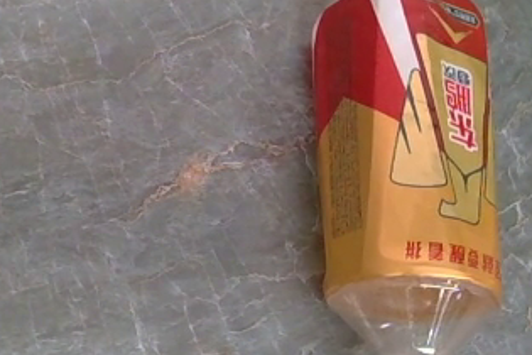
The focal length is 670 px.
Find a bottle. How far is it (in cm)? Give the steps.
Location: (401, 51)
Opposite edges: (321, 205), (495, 195)
Size in pixels = √((495 - 321)² + (205 - 195)²) = 174 px
Physical size ≈ 6.5 cm
Distance from the camera = focal length × physical size / size in pixels = 670 × 6.5 / 174 = 25.0 cm
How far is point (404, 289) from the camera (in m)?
0.238
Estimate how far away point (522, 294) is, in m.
0.333
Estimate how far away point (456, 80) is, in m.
0.269
